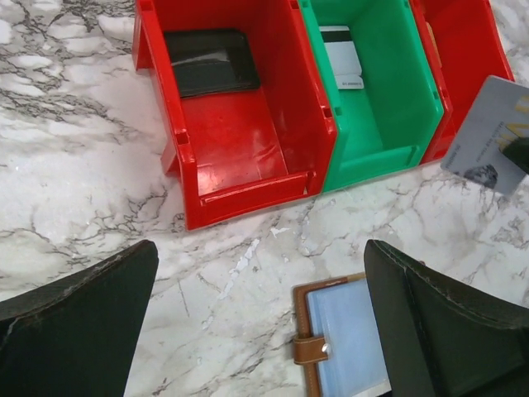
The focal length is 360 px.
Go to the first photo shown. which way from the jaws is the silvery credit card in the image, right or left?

right

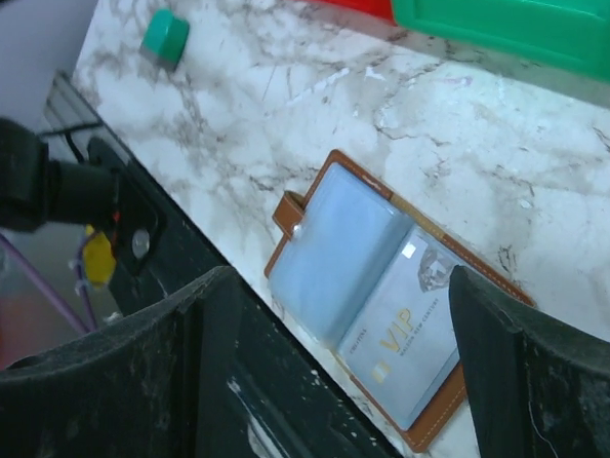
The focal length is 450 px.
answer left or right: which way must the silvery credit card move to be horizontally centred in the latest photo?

left

